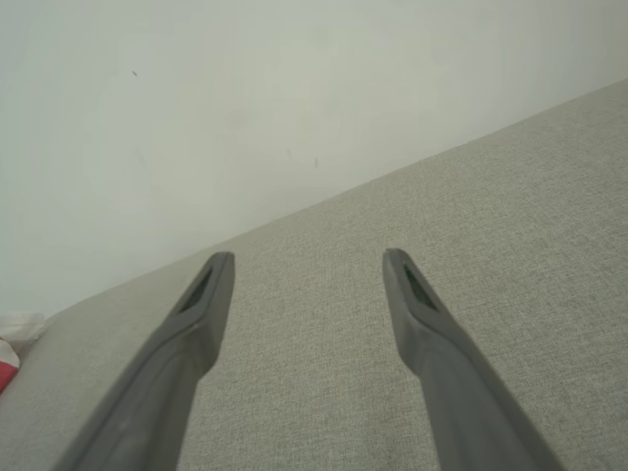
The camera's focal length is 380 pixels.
### Using depth, how far is the surface at (215, 381) from the surface at (431, 161) in mm?
About 315 millimetres

### what is distance of the surface at (215, 381) to the camera
Report lengths in mm.
About 271 millimetres

### What's the depth to the surface at (275, 126) in mm?
About 585 millimetres

